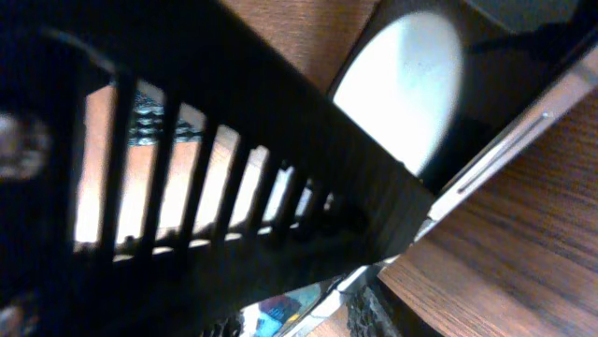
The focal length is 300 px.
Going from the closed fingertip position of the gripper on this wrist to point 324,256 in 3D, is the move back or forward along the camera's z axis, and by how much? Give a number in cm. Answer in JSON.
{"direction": "back", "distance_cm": 4.2}

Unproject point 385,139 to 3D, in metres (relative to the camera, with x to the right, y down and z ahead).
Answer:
(0.031, -0.010, 0.105)

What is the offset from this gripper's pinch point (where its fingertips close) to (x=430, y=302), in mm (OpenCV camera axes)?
(47, 13, 11)

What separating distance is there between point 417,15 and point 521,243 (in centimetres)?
7.4

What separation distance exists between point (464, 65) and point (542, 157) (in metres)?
0.033

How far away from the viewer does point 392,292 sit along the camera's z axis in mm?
116

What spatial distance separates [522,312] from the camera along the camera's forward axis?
0.087m

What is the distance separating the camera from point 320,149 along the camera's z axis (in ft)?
0.135

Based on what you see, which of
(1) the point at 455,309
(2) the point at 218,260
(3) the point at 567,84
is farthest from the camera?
(1) the point at 455,309

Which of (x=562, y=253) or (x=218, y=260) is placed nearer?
(x=218, y=260)

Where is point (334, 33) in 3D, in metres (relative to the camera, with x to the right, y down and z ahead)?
(0.016, -0.054, 0.123)

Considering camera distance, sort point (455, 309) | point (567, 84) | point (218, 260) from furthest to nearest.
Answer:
point (455, 309) → point (567, 84) → point (218, 260)

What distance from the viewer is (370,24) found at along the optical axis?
107 mm

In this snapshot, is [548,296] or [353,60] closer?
[548,296]

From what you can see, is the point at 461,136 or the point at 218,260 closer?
the point at 218,260

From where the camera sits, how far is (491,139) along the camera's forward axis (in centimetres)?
8.4

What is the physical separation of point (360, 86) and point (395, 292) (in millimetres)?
79

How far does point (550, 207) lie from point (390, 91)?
0.056 metres

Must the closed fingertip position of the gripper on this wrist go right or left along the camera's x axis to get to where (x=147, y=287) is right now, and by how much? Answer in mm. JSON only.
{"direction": "left", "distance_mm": 21}

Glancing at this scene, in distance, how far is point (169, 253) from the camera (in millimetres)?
47

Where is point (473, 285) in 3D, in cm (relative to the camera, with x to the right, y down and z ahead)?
(5.6, 3.8, 9.6)

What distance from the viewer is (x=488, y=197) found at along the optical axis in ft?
0.298

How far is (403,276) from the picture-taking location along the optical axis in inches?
4.43

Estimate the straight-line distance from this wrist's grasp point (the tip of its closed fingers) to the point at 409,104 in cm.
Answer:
6.7

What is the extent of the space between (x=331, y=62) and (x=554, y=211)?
90 millimetres

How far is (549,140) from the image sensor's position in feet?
0.261

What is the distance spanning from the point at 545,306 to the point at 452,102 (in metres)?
0.062
